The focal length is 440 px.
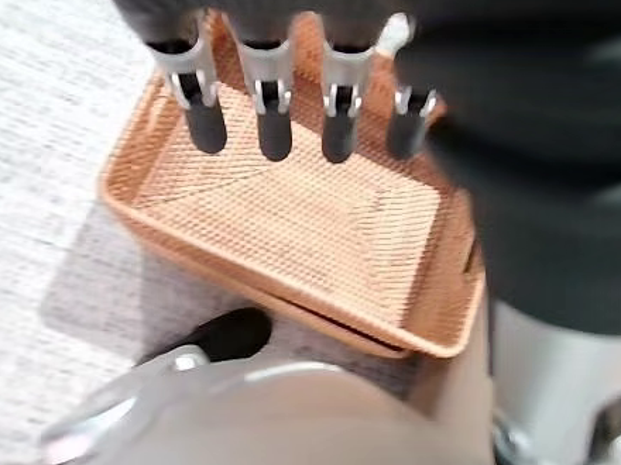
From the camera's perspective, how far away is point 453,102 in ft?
0.216

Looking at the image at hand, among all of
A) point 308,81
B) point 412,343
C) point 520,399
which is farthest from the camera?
point 308,81

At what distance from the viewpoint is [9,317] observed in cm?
58.0

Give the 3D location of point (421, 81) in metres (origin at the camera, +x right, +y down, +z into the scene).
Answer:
(0.017, -0.023, 0.069)

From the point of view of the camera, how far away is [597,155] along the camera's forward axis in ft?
0.186

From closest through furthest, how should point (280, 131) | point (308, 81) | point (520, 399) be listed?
point (520, 399) → point (280, 131) → point (308, 81)

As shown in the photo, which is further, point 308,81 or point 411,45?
point 308,81

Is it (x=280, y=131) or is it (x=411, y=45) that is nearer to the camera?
(x=411, y=45)

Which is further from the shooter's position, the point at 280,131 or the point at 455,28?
the point at 280,131

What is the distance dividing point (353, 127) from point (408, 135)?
23 millimetres

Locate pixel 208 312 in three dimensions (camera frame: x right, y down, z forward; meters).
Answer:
(-0.146, 0.114, 0.619)

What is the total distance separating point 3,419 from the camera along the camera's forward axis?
0.550 m

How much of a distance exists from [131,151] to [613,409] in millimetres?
461

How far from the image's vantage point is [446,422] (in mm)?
408

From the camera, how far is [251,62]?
5.62 inches

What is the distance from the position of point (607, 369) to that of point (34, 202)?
69.7cm

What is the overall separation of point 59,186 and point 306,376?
54.5 centimetres

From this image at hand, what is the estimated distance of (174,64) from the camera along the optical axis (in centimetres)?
12.3

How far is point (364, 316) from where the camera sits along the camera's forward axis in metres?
0.429

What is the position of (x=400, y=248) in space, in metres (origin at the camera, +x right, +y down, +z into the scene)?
(0.114, 0.020, 0.553)

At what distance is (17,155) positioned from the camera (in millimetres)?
629

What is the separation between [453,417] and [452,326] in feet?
0.310

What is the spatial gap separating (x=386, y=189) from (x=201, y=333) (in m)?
0.319
